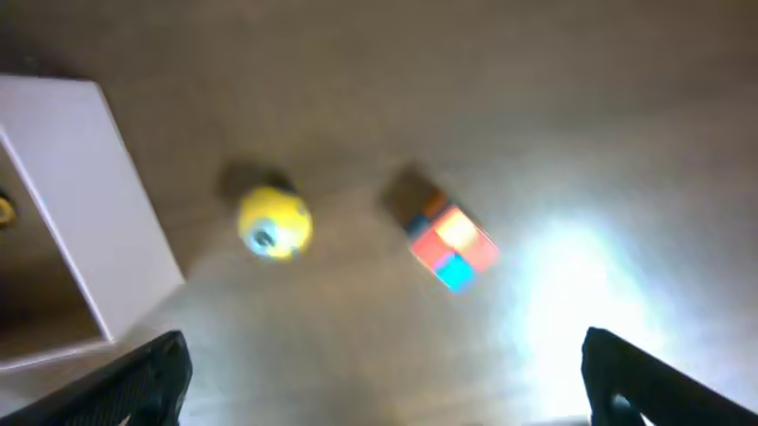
> I'd like to know the width of the yellow toy at pixel (275, 223).
Something like 0.057 m.
